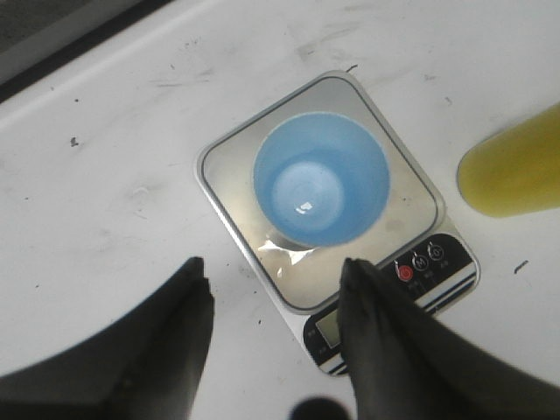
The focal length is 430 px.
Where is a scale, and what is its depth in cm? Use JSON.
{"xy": [411, 240], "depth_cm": 31.2}
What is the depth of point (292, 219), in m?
0.308
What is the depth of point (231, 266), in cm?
33.9
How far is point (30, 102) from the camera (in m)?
0.355
